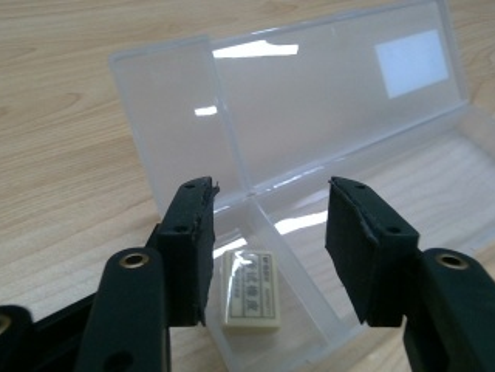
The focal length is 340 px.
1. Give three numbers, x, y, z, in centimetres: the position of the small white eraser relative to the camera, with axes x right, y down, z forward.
(0.5, 4.3, 14.3)
